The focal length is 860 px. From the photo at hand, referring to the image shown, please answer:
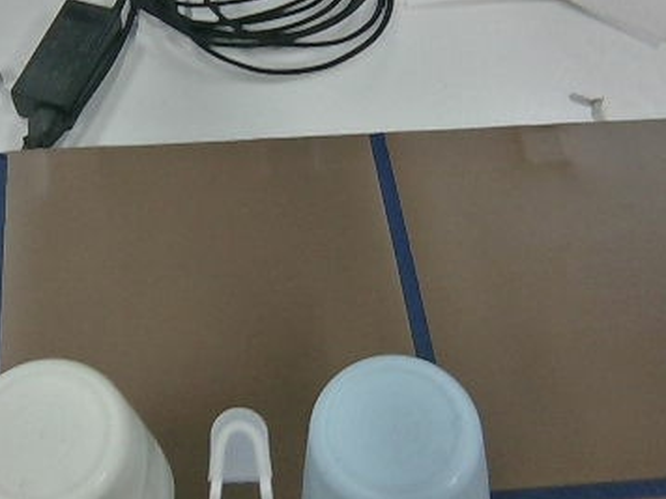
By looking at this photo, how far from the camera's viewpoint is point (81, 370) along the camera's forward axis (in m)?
0.317

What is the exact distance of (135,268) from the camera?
0.471 m

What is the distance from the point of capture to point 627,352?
0.482 meters

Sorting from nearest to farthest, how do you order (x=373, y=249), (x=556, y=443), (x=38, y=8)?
(x=556, y=443)
(x=373, y=249)
(x=38, y=8)

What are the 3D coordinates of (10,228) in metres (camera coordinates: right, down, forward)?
(-0.180, -0.011, 0.471)

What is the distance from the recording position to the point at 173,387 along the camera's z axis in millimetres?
445

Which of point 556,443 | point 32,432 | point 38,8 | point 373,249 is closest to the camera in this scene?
point 32,432

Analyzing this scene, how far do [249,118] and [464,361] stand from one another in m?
0.192

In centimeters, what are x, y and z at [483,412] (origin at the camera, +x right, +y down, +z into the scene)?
(7.7, 8.4, 45.9)

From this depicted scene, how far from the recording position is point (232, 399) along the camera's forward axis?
0.445 metres

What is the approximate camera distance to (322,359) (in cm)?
46.1

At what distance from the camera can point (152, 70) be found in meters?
0.533

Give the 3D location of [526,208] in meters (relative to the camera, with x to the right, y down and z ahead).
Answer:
(0.112, -0.024, 0.512)

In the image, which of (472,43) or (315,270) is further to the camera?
(472,43)

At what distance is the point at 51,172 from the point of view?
48.9cm

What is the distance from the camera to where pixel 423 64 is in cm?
55.3

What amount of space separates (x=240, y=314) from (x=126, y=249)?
0.243 ft

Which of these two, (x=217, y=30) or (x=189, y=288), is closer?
(x=189, y=288)

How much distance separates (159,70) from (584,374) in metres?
0.306

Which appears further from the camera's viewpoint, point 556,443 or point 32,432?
point 556,443

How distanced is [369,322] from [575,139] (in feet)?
0.581

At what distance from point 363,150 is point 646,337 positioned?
0.187 metres

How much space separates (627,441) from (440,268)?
13.0 cm
